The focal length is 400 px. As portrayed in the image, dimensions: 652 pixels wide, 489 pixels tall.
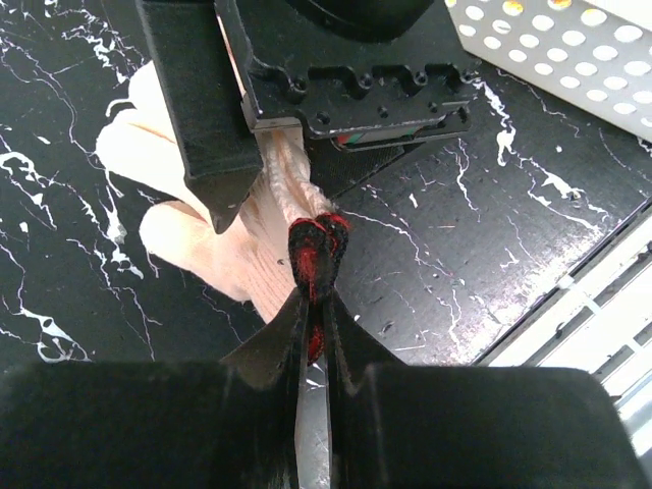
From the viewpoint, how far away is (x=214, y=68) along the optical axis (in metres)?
0.11

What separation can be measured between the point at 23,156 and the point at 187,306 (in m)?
0.15

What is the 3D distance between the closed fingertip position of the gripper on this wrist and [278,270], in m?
0.05

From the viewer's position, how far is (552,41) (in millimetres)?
186

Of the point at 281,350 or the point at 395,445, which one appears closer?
the point at 395,445

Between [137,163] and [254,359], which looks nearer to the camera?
[254,359]

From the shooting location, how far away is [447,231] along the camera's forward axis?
9.15 inches

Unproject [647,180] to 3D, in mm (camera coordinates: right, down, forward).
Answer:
(184, -38, 221)

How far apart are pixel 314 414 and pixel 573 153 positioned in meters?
0.21

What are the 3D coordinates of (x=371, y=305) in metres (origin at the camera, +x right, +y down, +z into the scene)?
(0.031, 0.034, 0.236)

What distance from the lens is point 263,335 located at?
9.8 centimetres

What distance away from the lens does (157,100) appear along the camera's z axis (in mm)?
238

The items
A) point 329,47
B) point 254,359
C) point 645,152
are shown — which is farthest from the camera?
point 645,152

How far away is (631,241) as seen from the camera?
0.725ft

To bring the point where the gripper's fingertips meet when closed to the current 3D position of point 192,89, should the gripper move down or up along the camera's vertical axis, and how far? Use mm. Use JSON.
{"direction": "up", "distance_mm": 62}

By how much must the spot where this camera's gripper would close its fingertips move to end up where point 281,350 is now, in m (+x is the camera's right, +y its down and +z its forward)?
(-0.007, 0.004, -0.062)

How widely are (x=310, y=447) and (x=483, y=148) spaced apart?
0.672ft

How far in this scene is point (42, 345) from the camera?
26.0 centimetres

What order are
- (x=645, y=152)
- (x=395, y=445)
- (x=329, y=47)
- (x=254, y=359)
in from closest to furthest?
(x=395, y=445) → (x=254, y=359) → (x=329, y=47) → (x=645, y=152)

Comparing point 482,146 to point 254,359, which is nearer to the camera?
point 254,359

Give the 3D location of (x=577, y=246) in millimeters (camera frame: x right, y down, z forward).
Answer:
(147, -1, 224)

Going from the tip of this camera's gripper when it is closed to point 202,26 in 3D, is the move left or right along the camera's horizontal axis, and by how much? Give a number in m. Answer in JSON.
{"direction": "left", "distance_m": 0.032}

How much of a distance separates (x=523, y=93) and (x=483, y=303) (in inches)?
4.87

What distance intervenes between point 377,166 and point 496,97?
11.5 centimetres

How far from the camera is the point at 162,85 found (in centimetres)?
10.6

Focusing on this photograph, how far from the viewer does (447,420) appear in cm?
3.1

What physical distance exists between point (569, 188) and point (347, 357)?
0.20 meters
